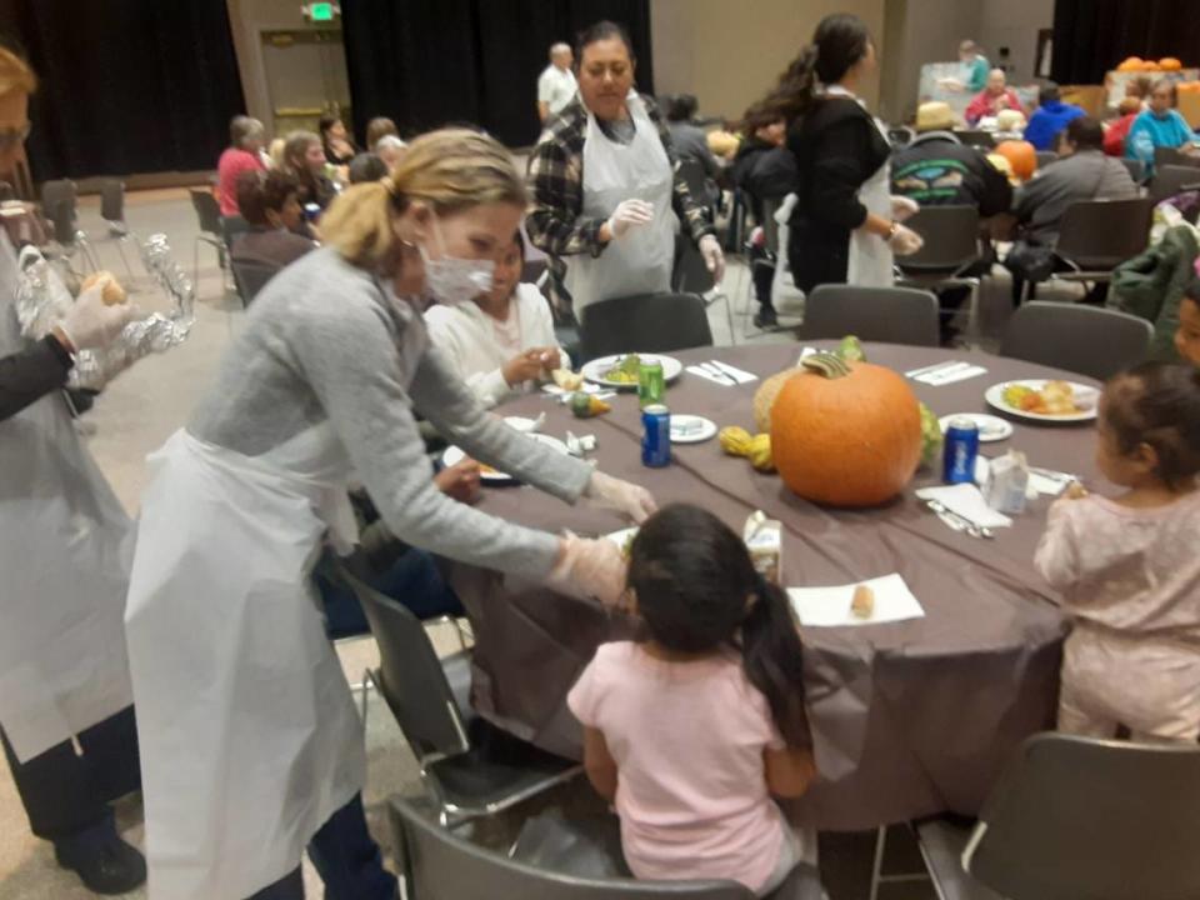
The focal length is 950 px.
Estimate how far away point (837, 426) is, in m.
1.830
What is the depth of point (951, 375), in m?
2.580
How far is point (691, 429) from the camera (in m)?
2.281
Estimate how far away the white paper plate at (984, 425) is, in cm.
220.1
